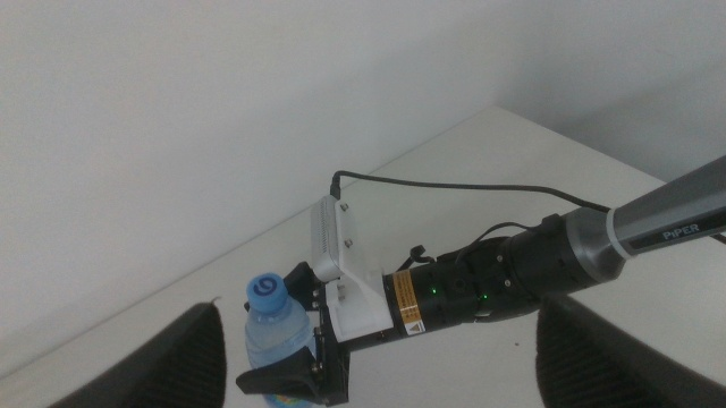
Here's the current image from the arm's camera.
Operator: What advance is still needed to bring the fingertips level with the cap? No need to be exact.
Robot: About 27cm
Operator: How much more must the gripper move forward for its fingers to be level with the bottle? No need to be exact.
Robot: About 25cm
Operator: The bottle on the left side of the tool?
Robot: Yes
